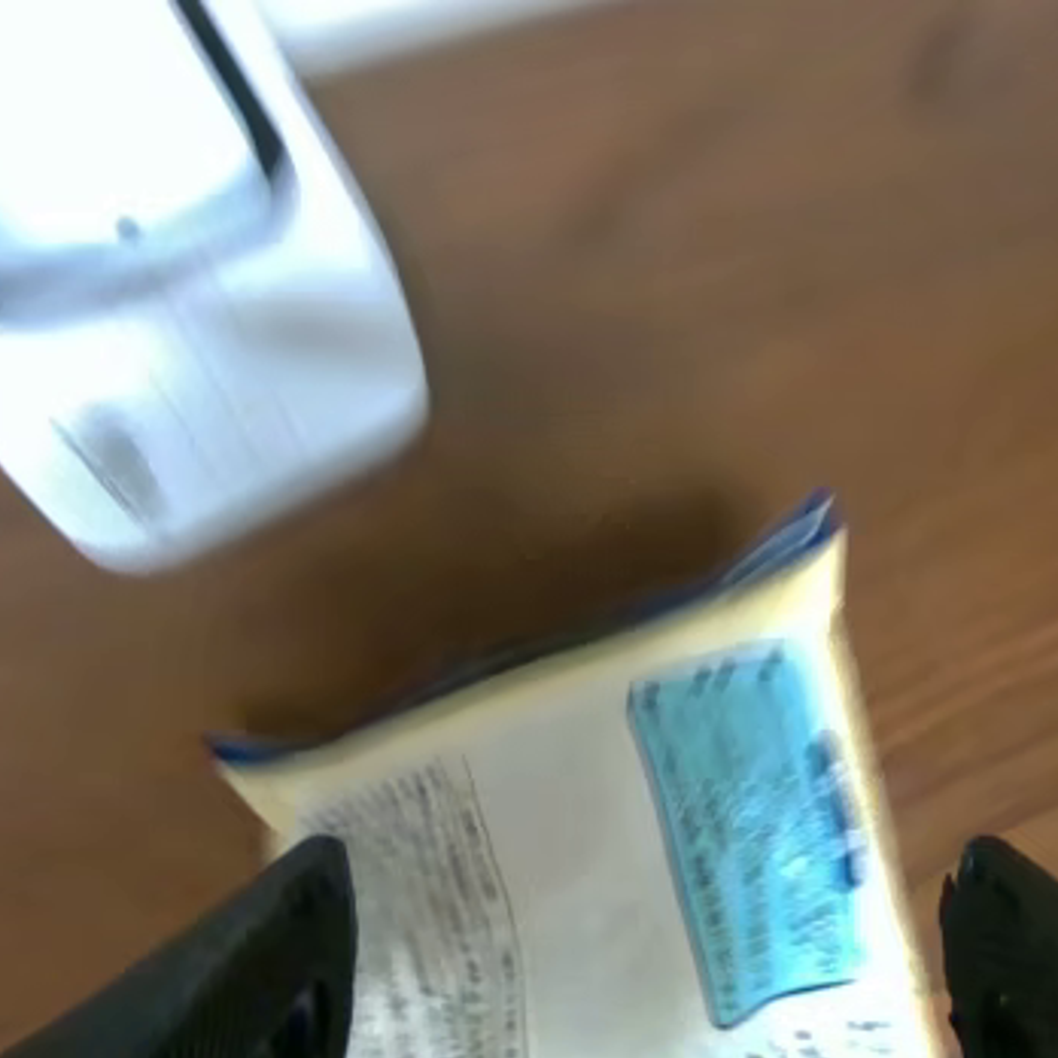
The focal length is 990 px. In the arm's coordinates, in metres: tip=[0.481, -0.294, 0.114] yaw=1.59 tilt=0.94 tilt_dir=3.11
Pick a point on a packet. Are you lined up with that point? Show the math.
Packet: at (612, 825)
Spot straight below the gripper: (604, 965)
Offset right in the picture ≈ 0.000 m
Offset up in the picture ≈ 0.021 m
Picture right, in the arm's axes = (cos(yaw), sin(yaw)) = (cos(1.59), sin(1.59)) = (-0.019, 1.000)
Picture up, in the arm's axes = (-sin(yaw), cos(yaw)) = (-1.000, -0.019)
Move = offset right × picture right + offset up × picture up = 0.000 × (-0.019, 1.000) + 0.021 × (-1.000, -0.019) = (-0.021, 0.000) m
Target = tip + move = (0.481, -0.294) + (-0.021, 0.000) = (0.460, -0.294) m
Distance to move = √((-0.021)² + 0.000²) = 0.021 m
Lined up (within 0.02 m)? 0.021 ≥ 0.02, so no
